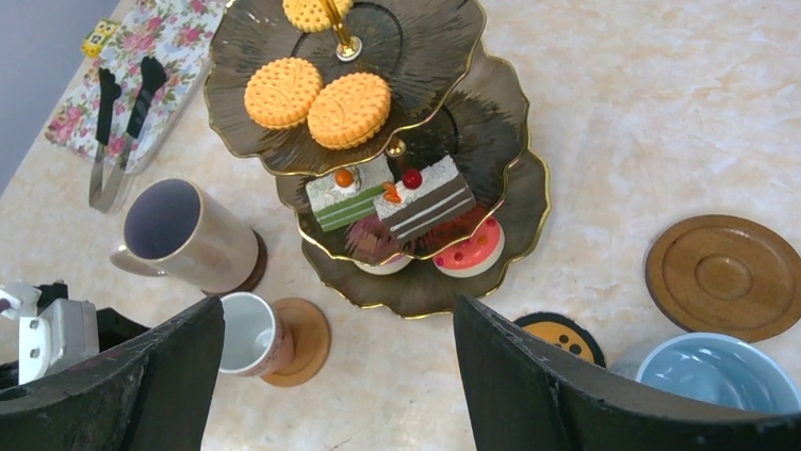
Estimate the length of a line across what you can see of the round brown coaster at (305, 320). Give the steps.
Real size ≈ 8.6 cm
Edge pixels: (292, 386), (305, 300)
Apparent size = √((305 - 292)² + (386 - 300)²) = 87 px
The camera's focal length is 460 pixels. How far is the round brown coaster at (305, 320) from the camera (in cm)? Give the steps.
Depth = focal length × real size / apparent size = 460 × 8.6 / 87 = 45.5 cm
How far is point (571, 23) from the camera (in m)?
0.52
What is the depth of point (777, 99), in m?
0.42
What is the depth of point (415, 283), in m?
0.44
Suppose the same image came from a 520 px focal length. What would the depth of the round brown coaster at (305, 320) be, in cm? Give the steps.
Depth = focal length × real size / apparent size = 520 × 8.6 / 87 = 51.4 cm
